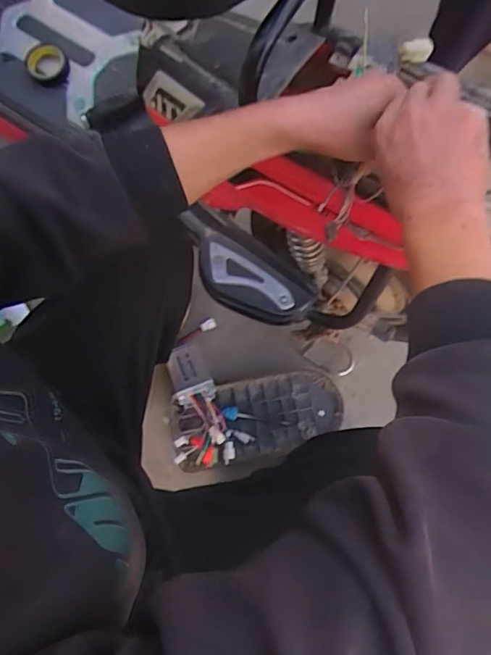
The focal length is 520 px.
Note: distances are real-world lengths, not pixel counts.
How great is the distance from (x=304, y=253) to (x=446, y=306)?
14.15 inches

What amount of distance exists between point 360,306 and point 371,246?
15.7 cm

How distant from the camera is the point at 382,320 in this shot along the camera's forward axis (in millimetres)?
826

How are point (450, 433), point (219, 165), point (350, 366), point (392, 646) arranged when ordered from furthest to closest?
1. point (350, 366)
2. point (219, 165)
3. point (450, 433)
4. point (392, 646)

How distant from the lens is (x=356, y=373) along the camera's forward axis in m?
1.02

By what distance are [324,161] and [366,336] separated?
22.31 inches

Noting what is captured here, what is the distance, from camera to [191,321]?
102.6 cm

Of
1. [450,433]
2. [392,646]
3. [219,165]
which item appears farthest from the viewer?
[219,165]

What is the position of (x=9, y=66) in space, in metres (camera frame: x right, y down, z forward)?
(-0.342, -0.377, 0.755)

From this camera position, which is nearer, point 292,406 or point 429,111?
point 429,111

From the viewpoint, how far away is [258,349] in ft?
3.40

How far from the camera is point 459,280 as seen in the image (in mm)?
324

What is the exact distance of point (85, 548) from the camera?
0.975ft

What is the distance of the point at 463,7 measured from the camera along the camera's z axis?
34.21 inches

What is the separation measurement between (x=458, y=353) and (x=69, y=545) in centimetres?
23.8

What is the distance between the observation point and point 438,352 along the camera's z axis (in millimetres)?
288

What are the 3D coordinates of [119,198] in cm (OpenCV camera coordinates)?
(-10.1, -10.3, 41.9)

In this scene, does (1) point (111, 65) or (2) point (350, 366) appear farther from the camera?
(2) point (350, 366)

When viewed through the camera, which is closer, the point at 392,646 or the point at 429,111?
the point at 392,646

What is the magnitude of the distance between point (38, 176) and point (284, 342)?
694mm

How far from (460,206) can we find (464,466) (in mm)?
198

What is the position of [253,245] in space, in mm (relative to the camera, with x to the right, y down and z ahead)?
(11, -120, 760)

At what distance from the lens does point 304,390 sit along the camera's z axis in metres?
0.98
